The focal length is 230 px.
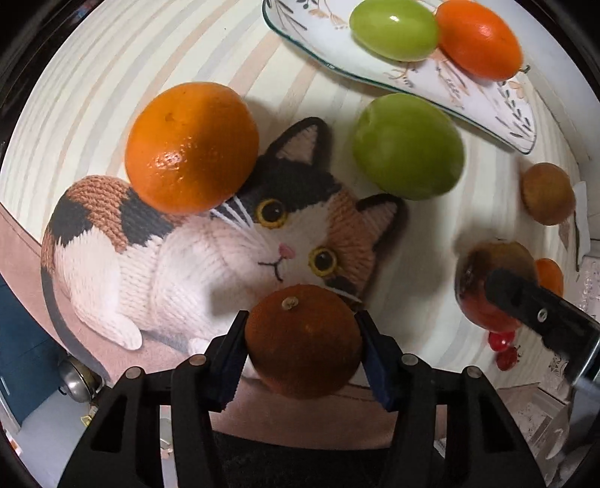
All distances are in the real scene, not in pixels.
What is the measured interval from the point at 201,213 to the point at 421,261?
137 millimetres

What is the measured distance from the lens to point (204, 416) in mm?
48

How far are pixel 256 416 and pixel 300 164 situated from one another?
16.9 centimetres

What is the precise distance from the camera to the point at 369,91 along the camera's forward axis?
120 mm

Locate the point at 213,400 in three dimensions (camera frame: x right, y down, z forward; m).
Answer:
(-0.028, 0.047, 0.059)

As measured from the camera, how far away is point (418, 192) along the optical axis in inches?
3.73

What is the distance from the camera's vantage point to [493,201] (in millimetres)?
139

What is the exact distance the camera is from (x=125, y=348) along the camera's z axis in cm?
11.8

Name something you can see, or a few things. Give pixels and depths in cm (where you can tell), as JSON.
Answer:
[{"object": "orange tomato", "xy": [479, 39]}, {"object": "patterned plate", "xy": [483, 101]}, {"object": "striped tablecloth", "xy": [112, 94]}, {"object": "brighter orange", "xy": [192, 148], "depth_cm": 7.0}, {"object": "green fruit", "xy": [408, 146], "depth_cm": 7.9}, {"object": "knitted cat mat", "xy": [195, 258], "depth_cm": 11.9}]

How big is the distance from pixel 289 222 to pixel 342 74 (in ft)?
0.287

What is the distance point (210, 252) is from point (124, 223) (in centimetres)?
6.4

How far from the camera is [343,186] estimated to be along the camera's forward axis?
125 millimetres

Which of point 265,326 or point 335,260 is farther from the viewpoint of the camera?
point 335,260

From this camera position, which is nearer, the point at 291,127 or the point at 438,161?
the point at 438,161

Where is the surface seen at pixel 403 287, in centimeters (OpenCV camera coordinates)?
(6.5, 2.1, 13.5)

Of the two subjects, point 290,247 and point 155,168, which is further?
point 290,247

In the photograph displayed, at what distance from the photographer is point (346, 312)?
96mm

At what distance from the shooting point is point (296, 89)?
0.379 ft
